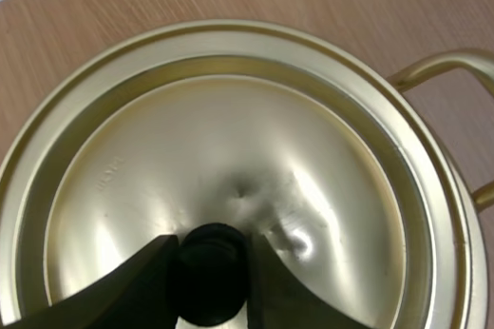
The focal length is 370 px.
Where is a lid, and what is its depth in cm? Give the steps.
Pixel: (249, 126)
Edges: (6, 161), (453, 212)
Size in the image = √((453 − 6)² + (212 − 161)²) = 450 px
True size ≈ 16.4 cm
Depth = focal length × true size ÷ size in the image = 370 × 16.4 ÷ 450 = 13.5 cm
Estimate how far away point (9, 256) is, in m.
0.14
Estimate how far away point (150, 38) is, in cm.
14.2
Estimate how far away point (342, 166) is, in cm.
13.8
